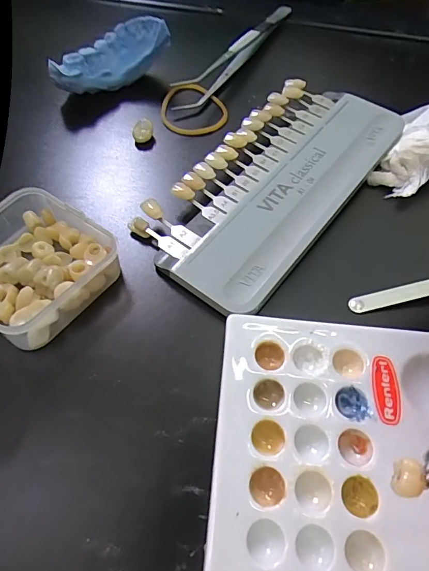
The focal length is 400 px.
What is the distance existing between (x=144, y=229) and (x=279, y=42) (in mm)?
211

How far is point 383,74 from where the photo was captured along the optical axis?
270 millimetres

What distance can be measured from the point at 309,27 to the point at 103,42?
0.15m

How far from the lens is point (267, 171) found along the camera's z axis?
0.646 ft

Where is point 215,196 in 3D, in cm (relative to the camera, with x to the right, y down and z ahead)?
(0.1, -4.1, 18.9)

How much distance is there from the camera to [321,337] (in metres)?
0.14

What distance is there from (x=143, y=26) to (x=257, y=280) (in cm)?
17.3

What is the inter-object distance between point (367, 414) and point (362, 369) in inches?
0.61

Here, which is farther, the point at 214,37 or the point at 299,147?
the point at 214,37

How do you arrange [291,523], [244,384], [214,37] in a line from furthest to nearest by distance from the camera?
[214,37] > [244,384] > [291,523]

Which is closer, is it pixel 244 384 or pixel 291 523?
pixel 291 523

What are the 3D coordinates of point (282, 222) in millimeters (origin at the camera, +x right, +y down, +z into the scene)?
(30, -27, 176)

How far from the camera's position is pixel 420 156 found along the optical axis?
0.634ft

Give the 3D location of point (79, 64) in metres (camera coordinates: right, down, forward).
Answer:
(-0.074, -0.122, 0.223)

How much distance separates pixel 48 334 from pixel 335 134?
16.5cm

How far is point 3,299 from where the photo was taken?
159 mm

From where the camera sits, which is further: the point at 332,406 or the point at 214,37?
the point at 214,37

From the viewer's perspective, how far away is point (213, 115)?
0.24 metres

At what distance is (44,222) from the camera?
17.5 centimetres

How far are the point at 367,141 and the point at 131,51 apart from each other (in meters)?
0.14

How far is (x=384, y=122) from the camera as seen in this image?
21.1cm

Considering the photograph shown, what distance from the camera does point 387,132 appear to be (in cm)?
20.7

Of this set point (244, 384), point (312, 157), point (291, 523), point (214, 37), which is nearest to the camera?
point (291, 523)
